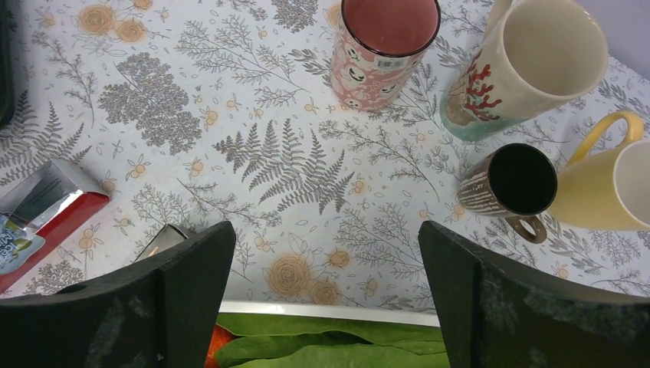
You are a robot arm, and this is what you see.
From the camera's perspective, if the gripper moves sideways to knock the yellow mug located at 602,184 aside, is the gripper side farthest from the yellow mug located at 602,184 its left or right?
a) right b) left
-> b)
If the pink mug located at 383,54 were moved halfway toward the small brown mug located at 510,184, would it then be left of the small brown mug located at 510,184 in the camera's view?
a) no b) yes
-> b)
After a horizontal flip of the picture, would the pink mug located at 383,54 sit further to the left or right than the small brown mug located at 510,184?
a) left b) right
-> b)
Without any mirroring error, which side of the gripper does the yellow mug located at 602,184 show up on in the camera image, right or left?
a) left b) right
-> b)
Which vertical line of a 3x3 composition grid lies closer to the tall mug located at 529,65: left or right?
a) left b) right
-> b)
